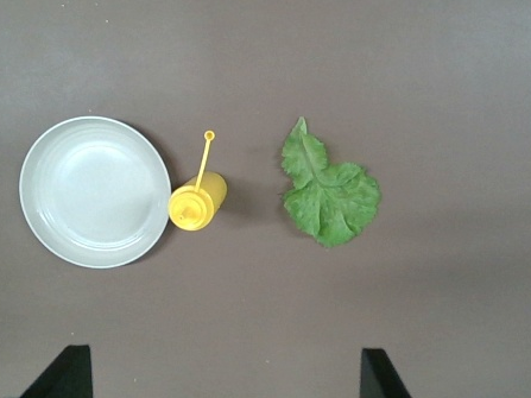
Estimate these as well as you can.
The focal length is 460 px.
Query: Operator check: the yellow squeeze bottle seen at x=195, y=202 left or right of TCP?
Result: Left
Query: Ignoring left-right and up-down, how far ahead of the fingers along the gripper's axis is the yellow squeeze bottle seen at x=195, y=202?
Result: 298 mm
